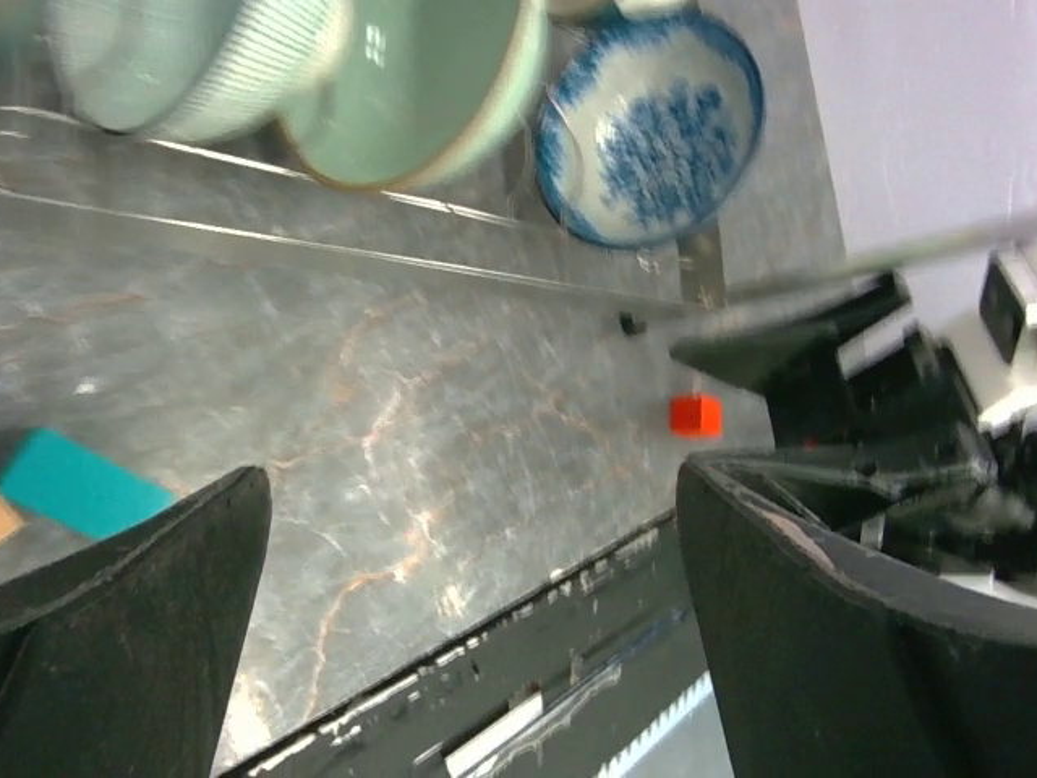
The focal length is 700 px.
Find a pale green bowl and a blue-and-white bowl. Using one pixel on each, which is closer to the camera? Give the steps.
Pale green bowl: at (423, 104), depth ≈ 25.1 cm
Blue-and-white bowl: at (652, 122), depth ≈ 37.5 cm
Comparison: 25.1 < 37.5
Closer to the camera: pale green bowl
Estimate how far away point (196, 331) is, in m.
0.285
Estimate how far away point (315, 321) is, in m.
0.320
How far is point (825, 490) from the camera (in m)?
0.335
